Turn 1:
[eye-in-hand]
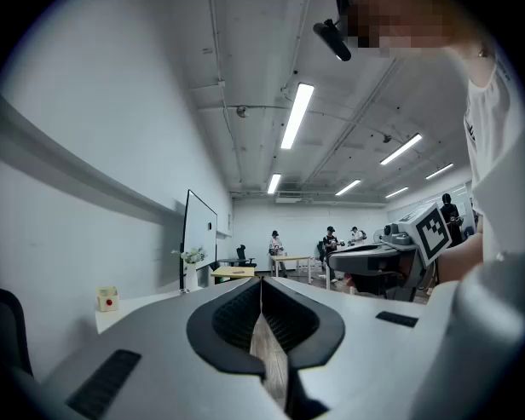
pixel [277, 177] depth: 3.73 m
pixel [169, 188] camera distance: 1.18 m
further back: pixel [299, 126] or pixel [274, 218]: pixel [274, 218]
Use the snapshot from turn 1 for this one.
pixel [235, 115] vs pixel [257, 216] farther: pixel [257, 216]
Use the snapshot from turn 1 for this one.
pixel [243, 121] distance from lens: 2.35 m
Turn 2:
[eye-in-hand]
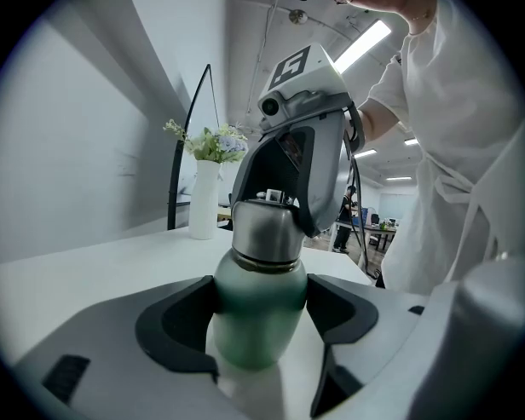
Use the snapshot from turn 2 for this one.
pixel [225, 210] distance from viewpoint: 1.67 m
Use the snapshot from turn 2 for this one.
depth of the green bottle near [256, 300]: 0.07 m
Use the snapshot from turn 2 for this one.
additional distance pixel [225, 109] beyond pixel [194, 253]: 2.39 m
